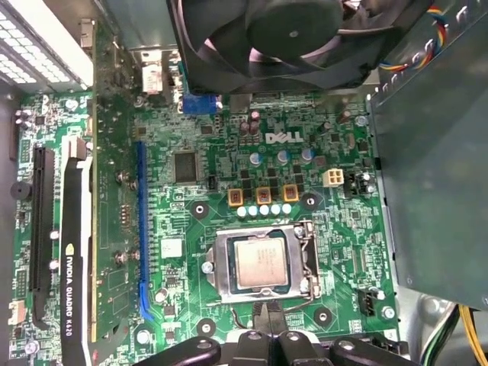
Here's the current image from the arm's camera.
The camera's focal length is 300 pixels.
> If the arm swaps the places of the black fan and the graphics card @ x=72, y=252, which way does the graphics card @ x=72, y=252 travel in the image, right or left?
Right
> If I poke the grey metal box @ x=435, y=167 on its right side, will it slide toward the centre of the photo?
Yes
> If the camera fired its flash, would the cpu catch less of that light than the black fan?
Yes
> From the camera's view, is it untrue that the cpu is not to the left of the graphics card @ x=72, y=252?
No
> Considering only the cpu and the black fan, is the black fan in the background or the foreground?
The foreground
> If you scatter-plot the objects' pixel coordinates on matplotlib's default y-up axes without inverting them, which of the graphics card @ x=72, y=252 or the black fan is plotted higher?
The graphics card
